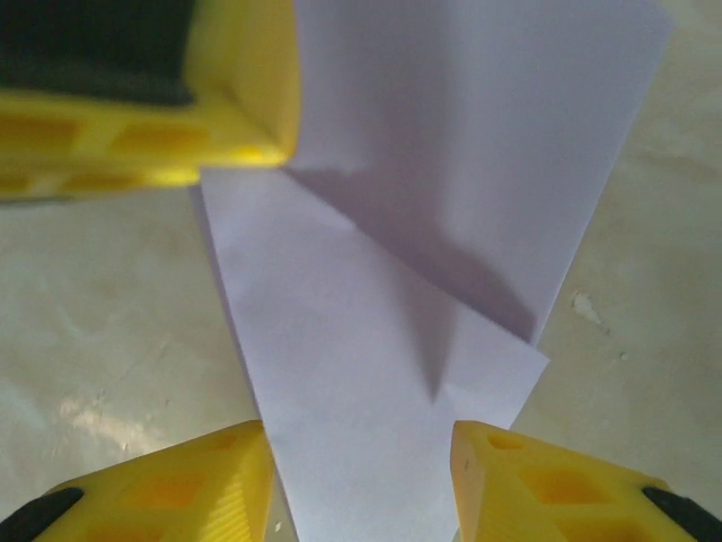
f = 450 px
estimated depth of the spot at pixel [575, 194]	0.116 m
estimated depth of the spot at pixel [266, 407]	0.110 m
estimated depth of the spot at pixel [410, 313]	0.113 m
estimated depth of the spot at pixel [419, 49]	0.120 m
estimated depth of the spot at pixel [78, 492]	0.063 m
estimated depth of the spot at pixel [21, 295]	0.113 m
